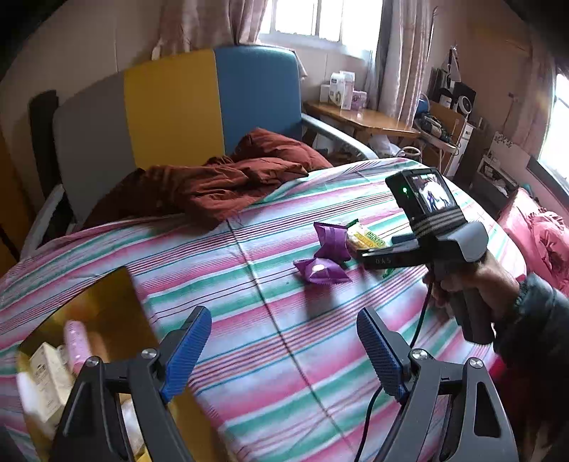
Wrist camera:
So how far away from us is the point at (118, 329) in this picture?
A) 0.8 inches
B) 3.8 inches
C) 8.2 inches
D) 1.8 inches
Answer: C
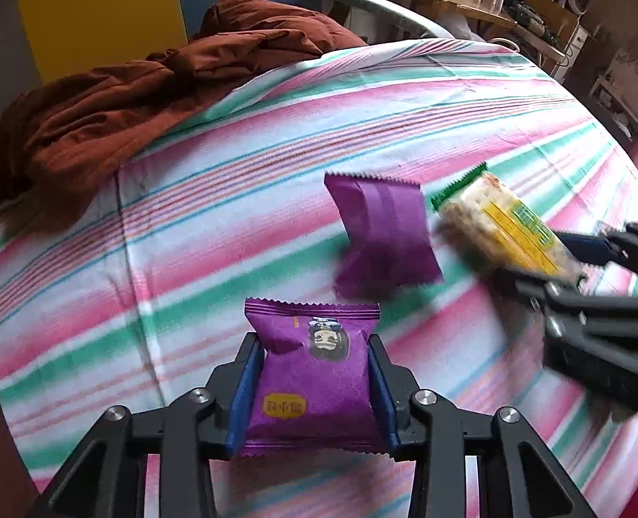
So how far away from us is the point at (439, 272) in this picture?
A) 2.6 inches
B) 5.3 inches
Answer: B
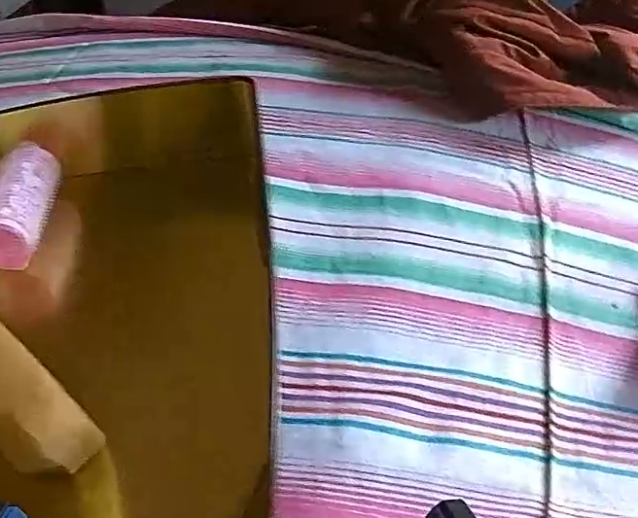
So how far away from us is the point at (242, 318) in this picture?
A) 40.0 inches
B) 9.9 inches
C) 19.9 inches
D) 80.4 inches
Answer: B
